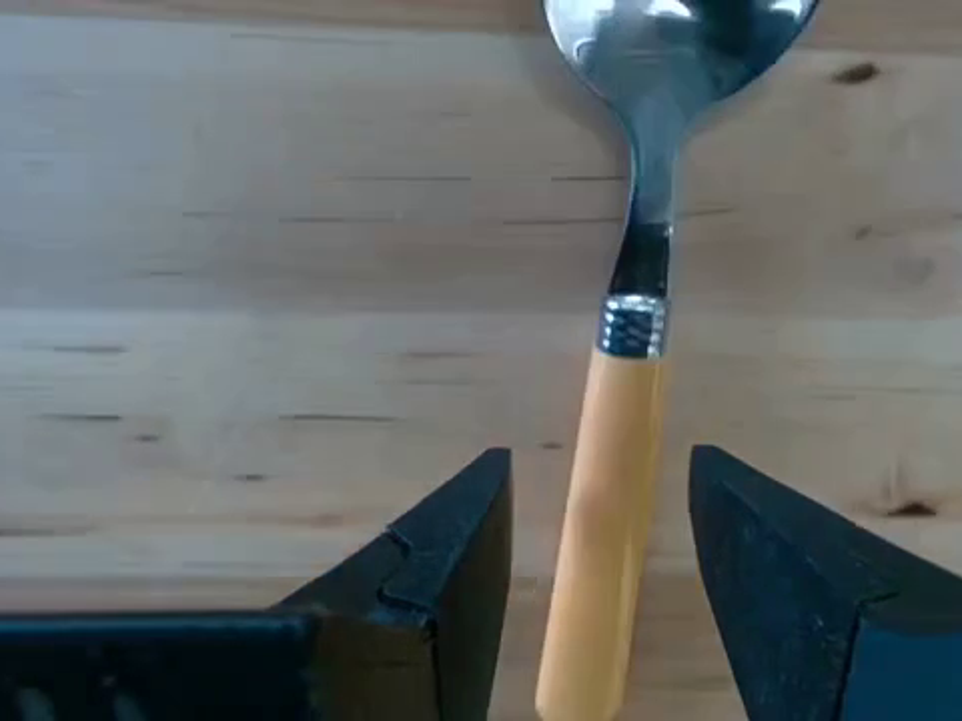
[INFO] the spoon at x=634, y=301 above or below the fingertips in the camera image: above
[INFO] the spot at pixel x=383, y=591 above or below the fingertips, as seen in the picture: below
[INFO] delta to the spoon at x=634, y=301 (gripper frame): right 4 mm, then up 27 mm, then forward 10 mm
